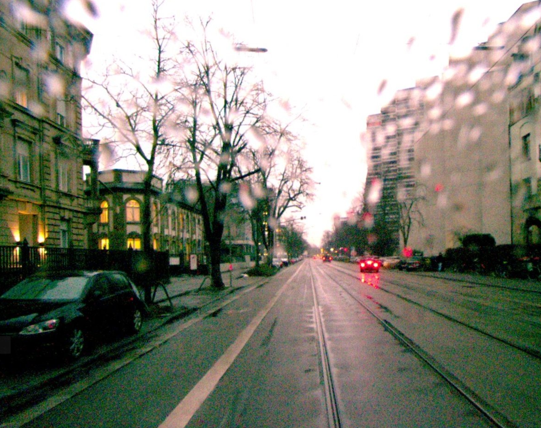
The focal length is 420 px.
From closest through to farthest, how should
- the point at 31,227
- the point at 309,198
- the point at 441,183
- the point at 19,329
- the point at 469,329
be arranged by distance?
the point at 19,329, the point at 469,329, the point at 31,227, the point at 309,198, the point at 441,183

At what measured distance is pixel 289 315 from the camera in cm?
1163

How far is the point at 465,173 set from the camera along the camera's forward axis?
4747cm

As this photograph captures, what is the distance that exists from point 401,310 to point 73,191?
2312 cm

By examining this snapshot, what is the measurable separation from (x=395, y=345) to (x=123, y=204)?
36.2m

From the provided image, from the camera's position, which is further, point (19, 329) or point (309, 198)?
point (309, 198)

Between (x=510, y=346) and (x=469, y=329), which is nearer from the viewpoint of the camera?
(x=510, y=346)

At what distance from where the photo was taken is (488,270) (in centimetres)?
2494

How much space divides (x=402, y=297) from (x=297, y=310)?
4.77 meters

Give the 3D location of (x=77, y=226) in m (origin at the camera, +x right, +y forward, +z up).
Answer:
(-11.66, 28.52, -0.98)

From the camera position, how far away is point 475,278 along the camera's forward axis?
23743 mm

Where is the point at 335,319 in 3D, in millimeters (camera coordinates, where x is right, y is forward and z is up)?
(1789, 10695, -2774)

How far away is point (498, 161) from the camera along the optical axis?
39.4 metres

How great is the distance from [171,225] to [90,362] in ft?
131

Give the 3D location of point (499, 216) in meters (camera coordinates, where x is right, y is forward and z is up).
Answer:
(22.91, 38.77, -0.17)

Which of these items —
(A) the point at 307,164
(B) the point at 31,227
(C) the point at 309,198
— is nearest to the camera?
(B) the point at 31,227

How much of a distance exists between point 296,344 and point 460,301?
8.11 m

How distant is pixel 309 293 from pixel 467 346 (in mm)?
11241

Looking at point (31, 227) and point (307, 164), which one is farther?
point (307, 164)

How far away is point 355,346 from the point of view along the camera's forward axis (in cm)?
735

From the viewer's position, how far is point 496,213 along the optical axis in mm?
38970

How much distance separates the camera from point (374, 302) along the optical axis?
1373cm

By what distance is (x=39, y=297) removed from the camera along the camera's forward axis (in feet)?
29.6
